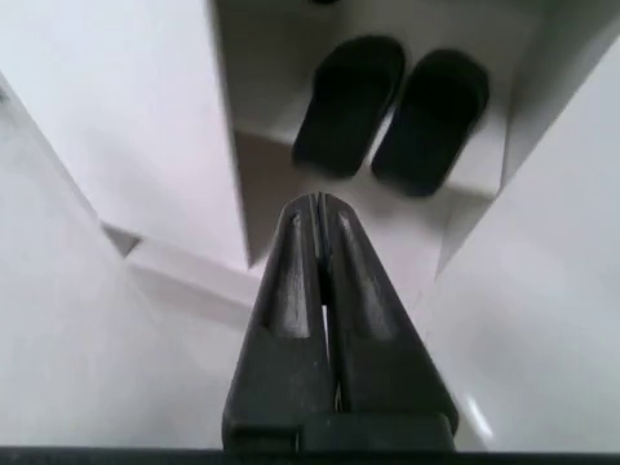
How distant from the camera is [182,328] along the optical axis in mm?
797

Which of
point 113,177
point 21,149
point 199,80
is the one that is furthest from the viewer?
point 21,149

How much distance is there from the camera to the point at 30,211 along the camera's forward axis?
3.133 ft

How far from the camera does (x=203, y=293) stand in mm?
815

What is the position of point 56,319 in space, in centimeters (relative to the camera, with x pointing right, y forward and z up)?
(-50.7, 80.7, -17.4)

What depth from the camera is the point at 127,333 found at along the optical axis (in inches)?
31.28

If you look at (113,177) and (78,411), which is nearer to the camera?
(113,177)

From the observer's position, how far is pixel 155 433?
699 millimetres

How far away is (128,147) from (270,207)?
0.269 meters

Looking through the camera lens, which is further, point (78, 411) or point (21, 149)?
point (21, 149)

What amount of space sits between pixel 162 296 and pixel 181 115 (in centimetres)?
54.4

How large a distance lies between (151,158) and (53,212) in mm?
683

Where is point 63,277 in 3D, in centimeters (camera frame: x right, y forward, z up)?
(-52.3, 86.0, -9.5)

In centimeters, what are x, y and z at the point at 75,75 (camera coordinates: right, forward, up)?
(-20.7, 35.6, 13.8)

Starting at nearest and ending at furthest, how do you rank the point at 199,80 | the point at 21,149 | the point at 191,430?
1. the point at 199,80
2. the point at 191,430
3. the point at 21,149

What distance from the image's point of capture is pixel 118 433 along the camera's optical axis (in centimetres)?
69.8

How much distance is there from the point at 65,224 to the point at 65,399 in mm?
402

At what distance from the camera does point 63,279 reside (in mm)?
856

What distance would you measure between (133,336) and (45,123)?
489mm

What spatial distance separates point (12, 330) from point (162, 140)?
2.146ft

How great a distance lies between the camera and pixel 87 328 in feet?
2.615

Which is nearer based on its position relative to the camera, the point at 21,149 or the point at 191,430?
the point at 191,430

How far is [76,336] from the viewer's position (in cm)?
78.8
